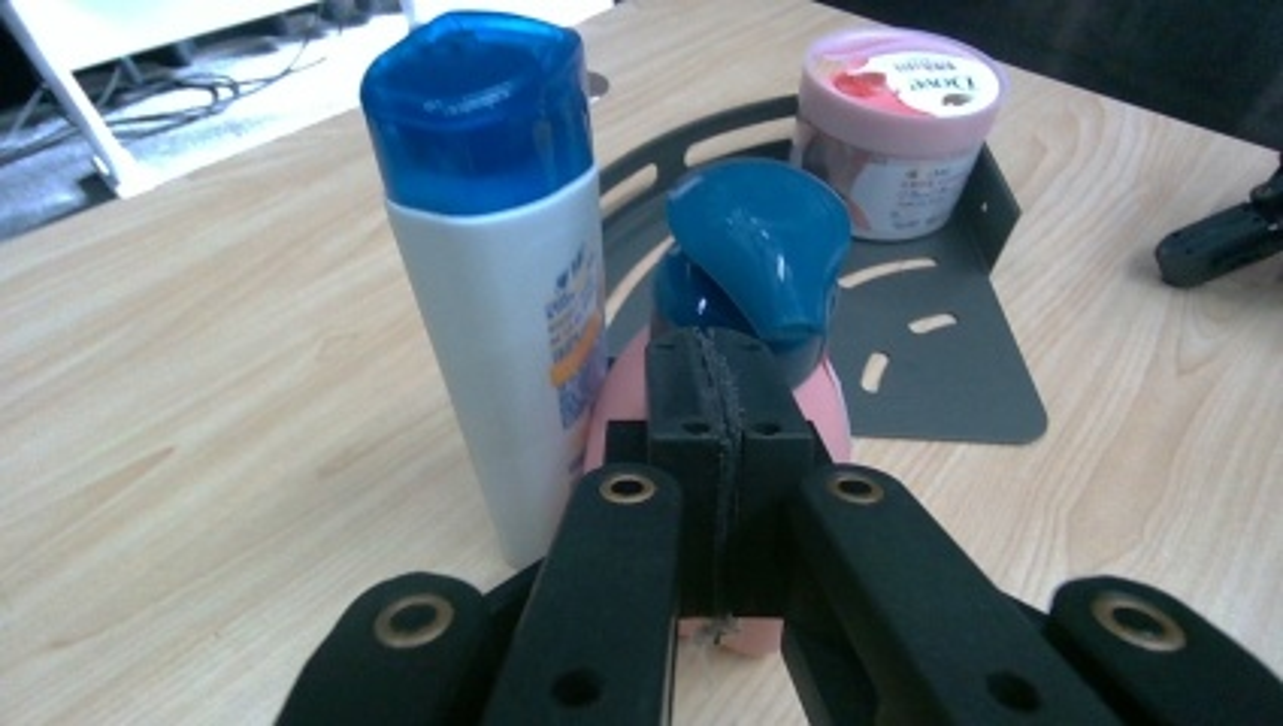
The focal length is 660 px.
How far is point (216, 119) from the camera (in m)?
1.628
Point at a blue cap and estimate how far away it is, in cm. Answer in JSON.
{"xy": [473, 98], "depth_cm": 10.7}
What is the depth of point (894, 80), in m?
0.311
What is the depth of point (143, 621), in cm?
21.2
